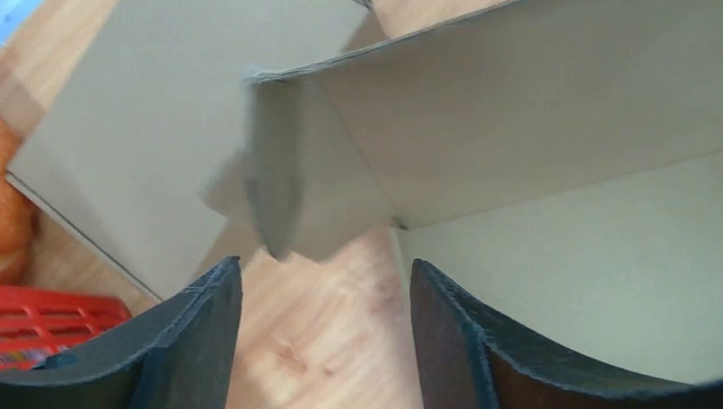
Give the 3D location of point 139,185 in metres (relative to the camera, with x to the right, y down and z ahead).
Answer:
(-0.165, -0.014, 0.352)

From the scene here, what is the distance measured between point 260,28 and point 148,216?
6.25 inches

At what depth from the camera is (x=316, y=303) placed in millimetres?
385

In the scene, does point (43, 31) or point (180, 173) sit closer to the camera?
point (180, 173)

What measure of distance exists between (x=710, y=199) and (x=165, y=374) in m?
0.384

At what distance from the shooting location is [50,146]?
1.205 ft

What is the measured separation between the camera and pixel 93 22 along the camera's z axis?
0.446m

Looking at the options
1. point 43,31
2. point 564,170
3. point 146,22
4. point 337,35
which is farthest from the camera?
point 43,31

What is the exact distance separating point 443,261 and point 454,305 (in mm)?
268

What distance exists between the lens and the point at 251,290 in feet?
1.295

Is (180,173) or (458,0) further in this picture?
(458,0)

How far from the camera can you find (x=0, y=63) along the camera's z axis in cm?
45.8

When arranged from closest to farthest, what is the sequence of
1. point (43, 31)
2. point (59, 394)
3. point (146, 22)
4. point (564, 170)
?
point (59, 394) < point (564, 170) < point (146, 22) < point (43, 31)

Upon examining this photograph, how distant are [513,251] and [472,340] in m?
0.290

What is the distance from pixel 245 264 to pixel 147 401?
1.088 feet

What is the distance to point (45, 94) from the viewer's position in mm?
446

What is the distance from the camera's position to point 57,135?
1.205 ft

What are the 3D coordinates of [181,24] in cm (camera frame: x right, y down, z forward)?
(-13.6, -13.5, 36.0)

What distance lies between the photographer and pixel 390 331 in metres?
0.373

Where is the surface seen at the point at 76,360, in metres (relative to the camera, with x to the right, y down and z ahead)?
(-0.044, 0.024, 0.071)

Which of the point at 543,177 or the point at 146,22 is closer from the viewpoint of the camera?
the point at 543,177

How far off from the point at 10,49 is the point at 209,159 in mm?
288

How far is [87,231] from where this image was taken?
0.355 m
